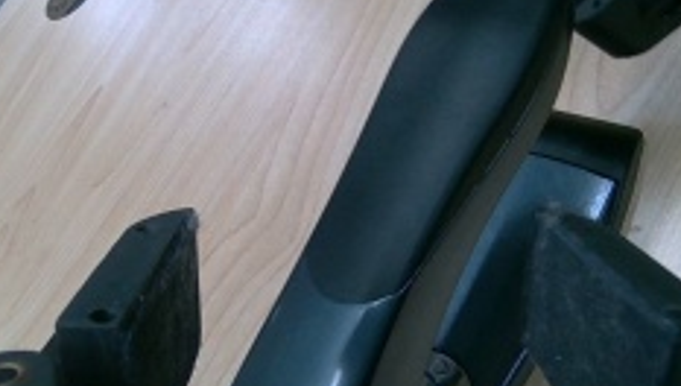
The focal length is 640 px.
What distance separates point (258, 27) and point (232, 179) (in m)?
0.092

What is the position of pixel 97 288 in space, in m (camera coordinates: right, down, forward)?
(-0.030, 0.012, 0.077)

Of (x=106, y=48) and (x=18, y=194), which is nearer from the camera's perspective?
(x=18, y=194)

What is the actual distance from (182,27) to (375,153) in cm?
26.1

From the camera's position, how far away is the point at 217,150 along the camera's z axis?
1.004ft

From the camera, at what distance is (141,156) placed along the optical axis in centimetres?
33.0

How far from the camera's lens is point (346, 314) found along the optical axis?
129 millimetres

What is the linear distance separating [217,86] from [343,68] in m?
0.073

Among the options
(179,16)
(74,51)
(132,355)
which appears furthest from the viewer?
(74,51)

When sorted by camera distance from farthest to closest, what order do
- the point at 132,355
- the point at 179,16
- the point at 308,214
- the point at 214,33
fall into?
the point at 179,16, the point at 214,33, the point at 308,214, the point at 132,355

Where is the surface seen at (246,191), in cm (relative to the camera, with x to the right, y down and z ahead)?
(-4.3, -0.1, 28.6)

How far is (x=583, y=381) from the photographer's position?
0.278ft

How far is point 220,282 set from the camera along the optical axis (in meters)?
0.268

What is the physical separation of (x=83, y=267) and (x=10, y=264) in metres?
0.058

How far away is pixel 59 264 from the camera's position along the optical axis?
318 mm

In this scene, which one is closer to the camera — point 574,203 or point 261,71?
point 574,203

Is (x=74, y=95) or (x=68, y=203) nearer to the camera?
(x=68, y=203)

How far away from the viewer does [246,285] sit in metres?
0.261

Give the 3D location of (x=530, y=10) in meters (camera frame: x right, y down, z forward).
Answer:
(0.041, -0.040, 0.144)

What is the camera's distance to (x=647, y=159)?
0.216m

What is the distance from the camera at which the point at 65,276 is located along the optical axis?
0.311 m

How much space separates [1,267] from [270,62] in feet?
0.611

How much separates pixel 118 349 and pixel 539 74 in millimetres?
107
